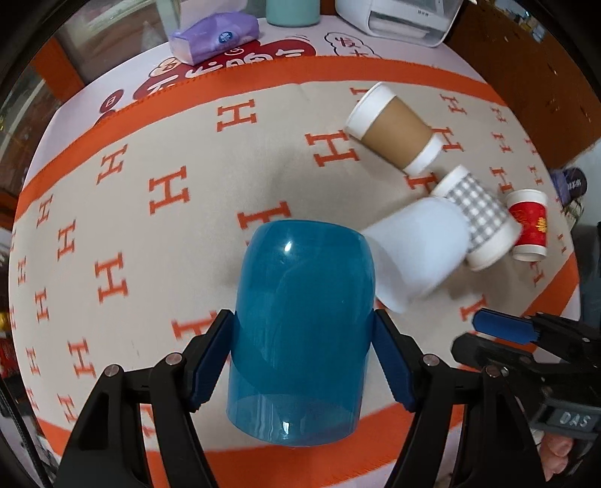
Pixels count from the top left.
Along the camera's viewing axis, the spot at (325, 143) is 21.7 cm out.
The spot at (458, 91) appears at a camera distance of 27.4 cm.
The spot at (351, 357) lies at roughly 8.9 cm from the camera.
